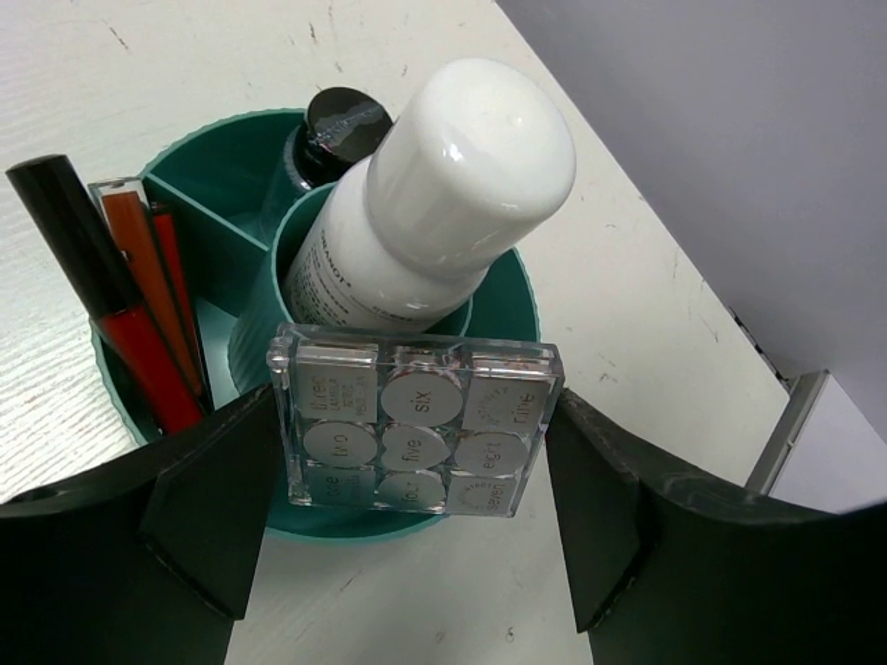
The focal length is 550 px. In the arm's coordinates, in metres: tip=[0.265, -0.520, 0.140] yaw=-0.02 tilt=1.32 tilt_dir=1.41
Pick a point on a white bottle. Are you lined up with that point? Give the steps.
White bottle: pixel (473, 166)
Spot straight below the gripper: (413, 398)
Offset right in the picture ≈ -0.020 m, after correcting for the viewing angle (in raw pixels, the point is right of the landing spot)
Offset up in the picture ≈ 0.022 m
Picture right, in the arm's axes = (cos(yaw), sin(yaw)) = (cos(-0.02), sin(-0.02)) = (1.000, -0.020)
Picture up, in the arm's axes = (-sin(yaw), cos(yaw)) = (0.020, 1.000)
Move = offset right × picture right + offset up × picture up = -0.020 × (1.000, -0.020) + 0.022 × (0.020, 1.000) = (-0.020, 0.022) m
Goal = tip + move = (0.265, -0.520) + (-0.020, 0.022) = (0.245, -0.498) m
Distance to move = √((-0.020)² + 0.022²) = 0.030 m
Lined up (within 0.02 m)? 0.030 ≥ 0.02, so no
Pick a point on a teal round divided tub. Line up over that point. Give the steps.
Teal round divided tub: pixel (211, 176)
Spot straight below the gripper: (413, 398)
Offset right in the picture ≈ -0.061 m
Offset up in the picture ≈ 0.085 m
Picture right, in the arm's axes = (cos(yaw), sin(yaw)) = (cos(-0.02), sin(-0.02)) = (1.000, -0.020)
Picture up, in the arm's axes = (-sin(yaw), cos(yaw)) = (0.020, 1.000)
Move = offset right × picture right + offset up × picture up = -0.061 × (1.000, -0.020) + 0.085 × (0.020, 1.000) = (-0.059, 0.086) m
Goal = tip + move = (0.265, -0.520) + (-0.059, 0.086) = (0.206, -0.434) m
Distance to move = √((-0.059)² + 0.086²) = 0.104 m
Already lined up (within 0.02 m)? 0.104 ≥ 0.02, so no
